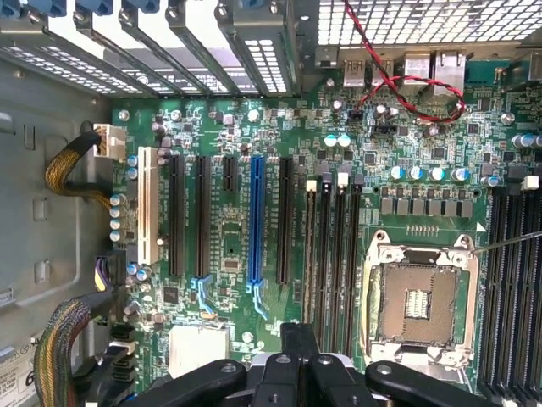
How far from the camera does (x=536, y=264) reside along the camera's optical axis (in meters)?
0.22

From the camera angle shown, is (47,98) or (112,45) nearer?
(112,45)

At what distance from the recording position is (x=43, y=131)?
0.663 feet

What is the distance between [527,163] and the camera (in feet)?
0.72

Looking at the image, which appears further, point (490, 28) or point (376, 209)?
point (376, 209)

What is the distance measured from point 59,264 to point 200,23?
17.9cm

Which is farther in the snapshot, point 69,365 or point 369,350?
point 369,350

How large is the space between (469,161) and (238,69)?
164 mm

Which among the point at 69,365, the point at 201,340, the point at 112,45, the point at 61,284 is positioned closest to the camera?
the point at 112,45

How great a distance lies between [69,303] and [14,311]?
30mm

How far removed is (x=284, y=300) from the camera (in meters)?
0.25

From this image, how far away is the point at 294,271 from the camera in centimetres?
24.6

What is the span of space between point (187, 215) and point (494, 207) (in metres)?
0.22

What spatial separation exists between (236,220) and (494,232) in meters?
0.18

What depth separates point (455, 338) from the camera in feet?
0.76

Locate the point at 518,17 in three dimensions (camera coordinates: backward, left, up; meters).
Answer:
(-0.158, -0.118, 0.091)

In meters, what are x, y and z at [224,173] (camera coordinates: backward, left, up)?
(-0.237, 0.032, 0.024)

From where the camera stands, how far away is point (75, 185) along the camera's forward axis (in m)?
0.22

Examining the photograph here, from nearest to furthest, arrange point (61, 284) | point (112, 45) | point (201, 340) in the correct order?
point (112, 45), point (61, 284), point (201, 340)

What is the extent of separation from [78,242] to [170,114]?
0.11 metres

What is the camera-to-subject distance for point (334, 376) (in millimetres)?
99

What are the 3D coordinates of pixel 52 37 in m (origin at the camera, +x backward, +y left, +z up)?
(-0.146, 0.097, 0.075)

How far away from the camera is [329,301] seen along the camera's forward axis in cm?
24.2
